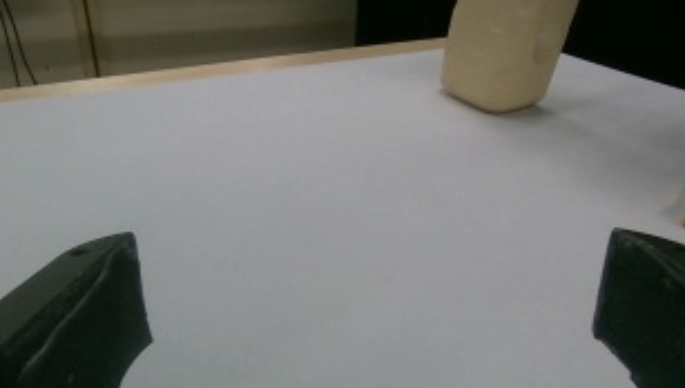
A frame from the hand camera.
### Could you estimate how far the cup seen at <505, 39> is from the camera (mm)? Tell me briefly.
From where the picture was taken, the cup seen at <505, 39> is about 410 mm away.

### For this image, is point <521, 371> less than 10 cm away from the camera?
No

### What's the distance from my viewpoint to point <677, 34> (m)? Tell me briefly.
From the lens, point <677, 34> is about 0.831 m away.

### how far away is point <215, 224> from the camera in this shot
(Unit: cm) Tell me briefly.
The estimated depth of point <215, 224> from the camera is 26.0 cm.

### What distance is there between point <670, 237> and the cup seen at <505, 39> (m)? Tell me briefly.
Measured point to point, point <670, 237> and the cup seen at <505, 39> are 0.200 m apart.

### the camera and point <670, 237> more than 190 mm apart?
Yes

